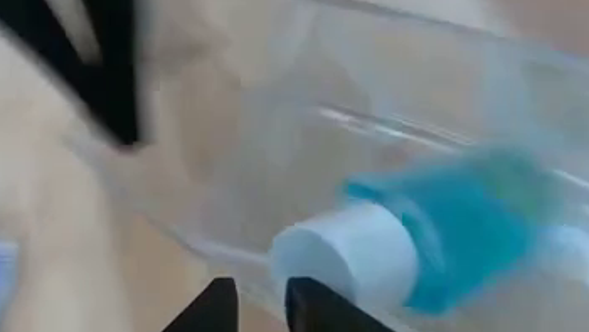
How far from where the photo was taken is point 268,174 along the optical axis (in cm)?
20.0

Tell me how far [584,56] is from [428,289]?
0.096 metres

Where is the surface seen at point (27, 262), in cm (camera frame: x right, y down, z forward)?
(-12.2, 4.3, 23.3)

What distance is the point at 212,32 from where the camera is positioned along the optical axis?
22.3 centimetres

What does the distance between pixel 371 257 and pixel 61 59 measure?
3.75 inches

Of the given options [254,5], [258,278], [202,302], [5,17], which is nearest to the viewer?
[202,302]

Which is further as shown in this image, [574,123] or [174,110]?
[174,110]

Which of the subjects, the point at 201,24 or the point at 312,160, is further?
the point at 201,24

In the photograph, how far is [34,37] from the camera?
133 mm

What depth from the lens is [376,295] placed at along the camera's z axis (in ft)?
0.351

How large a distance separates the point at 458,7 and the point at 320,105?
0.174 ft

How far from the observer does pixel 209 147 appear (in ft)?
0.693

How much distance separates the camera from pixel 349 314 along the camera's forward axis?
0.087 metres

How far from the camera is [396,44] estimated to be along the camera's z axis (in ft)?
0.636

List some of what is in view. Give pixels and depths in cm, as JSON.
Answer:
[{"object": "white cap", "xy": [349, 258], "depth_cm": 10.4}]

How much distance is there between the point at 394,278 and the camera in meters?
0.110

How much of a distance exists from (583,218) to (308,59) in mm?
100

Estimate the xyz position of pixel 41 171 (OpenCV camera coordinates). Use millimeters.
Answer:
(-118, 2, 241)
